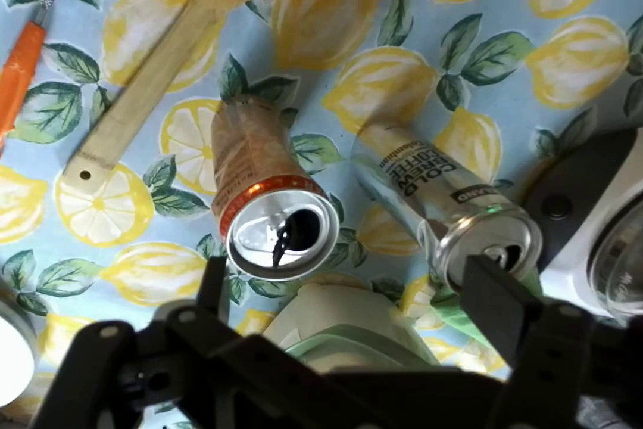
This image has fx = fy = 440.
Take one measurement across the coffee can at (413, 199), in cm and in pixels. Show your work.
Actual size ≈ 14.9 cm
Edges: (352, 155), (526, 280)
Size in pixels = √((526 − 352)² + (280 − 155)²) = 214 px
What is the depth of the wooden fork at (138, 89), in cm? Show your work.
Actual size ≈ 2.4 cm
Edges: (128, 81), (157, 103)
Size in pixels = √((157 − 128)² + (103 − 81)²) = 36 px
Depth = focal length × actual size / size in pixels = 440 × 2.4 / 36 = 29.3 cm
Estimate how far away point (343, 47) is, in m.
0.314
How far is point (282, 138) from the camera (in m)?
0.247
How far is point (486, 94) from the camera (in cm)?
35.0
